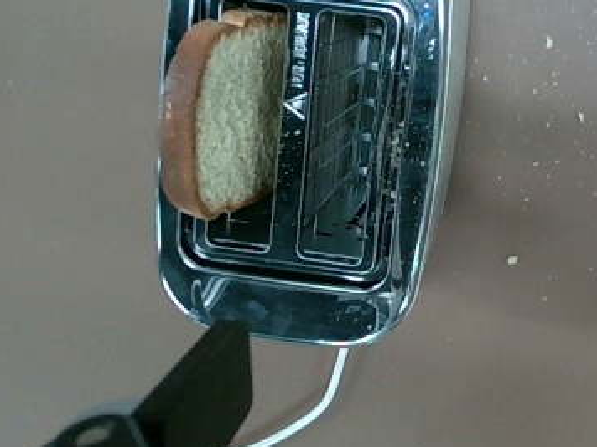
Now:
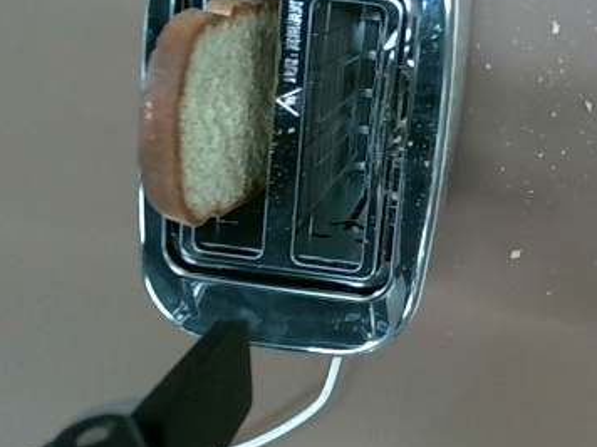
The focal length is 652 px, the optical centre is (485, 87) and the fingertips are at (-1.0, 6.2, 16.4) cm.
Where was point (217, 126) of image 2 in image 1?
[229, 127]
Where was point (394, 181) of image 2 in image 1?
[393, 180]
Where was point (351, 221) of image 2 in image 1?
[353, 222]
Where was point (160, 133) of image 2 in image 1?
[178, 131]
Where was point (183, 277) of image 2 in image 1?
[196, 270]
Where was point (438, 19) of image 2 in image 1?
[433, 29]
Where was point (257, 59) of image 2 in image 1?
[267, 67]
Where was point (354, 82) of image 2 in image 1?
[358, 93]
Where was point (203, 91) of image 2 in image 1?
[218, 94]
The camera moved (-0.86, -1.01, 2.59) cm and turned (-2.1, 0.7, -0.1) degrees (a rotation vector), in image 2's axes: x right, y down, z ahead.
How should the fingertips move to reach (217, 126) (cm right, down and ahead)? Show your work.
Same point in image 1: (229, 127)
Lens distortion: small
Corrected for the turn = (229, 127) rotated by (2.1, -0.7, 0.1) degrees = (220, 103)
Shift in y = 103 − 126 = -23 px
Pixels from centre = 103 − 87 = 16 px
Depth = (focal length × move down − pixels from centre × move ahead) ÷ shift = (652 × (-1.01) − 16 × 2.59) ÷ (-23) = (-658.52 − 41.44) ÷ (-23) = -699.96 ÷ (-23) = 30.4 cm
Right of the camera = (x − centre x) × depth ÷ focal length = (217 − 485) × 30.4 ÷ 652 = -12.5 cm
Down from the camera = (y − centre y) × depth ÷ focal length = (126 − 87) × 30.4 ÷ 652 = 1.8 cm
From the fingertips = (right, down, depth) − fingertips = (-12.5, 1.8, 30.4) − (-1.0, 6.2, 16.4) = (-11.5, -4.4, 14.0) cm
Would the fingertips close on that exact spot? no
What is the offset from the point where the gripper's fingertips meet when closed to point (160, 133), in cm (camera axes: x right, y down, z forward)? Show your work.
Same point in image 1: (178, 131)
Lens distortion: small
Corrected for the turn = (178, 131) rotated by (2.1, -0.7, 0.1) degrees = (169, 107)
Shift in y = 107 − 133 = -26 px
Pixels from centre = 107 − 87 = 20 px
Depth = (focal length × move down − pixels from centre × move ahead) ÷ shift = (652 × (-1.01) − 20 × 2.59) ÷ (-26) = (-658.52 − 51.8) ÷ (-26) = -710.32 ÷ (-26) = 27.3 cm
Right of the camera = (x − centre x) × depth ÷ focal length = (160 − 485) × 27.3 ÷ 652 = -13.6 cm
Down from the camera = (y − centre y) × depth ÷ focal length = (133 − 87) × 27.3 ÷ 652 = 1.9 cm
From the fingertips = (right, down, depth) − fingertips = (-13.6, 1.9, 27.3) − (-1.0, 6.2, 16.4) = (-12.6, -4.3, 10.9) cm
Would the fingertips close on that exact spot? no
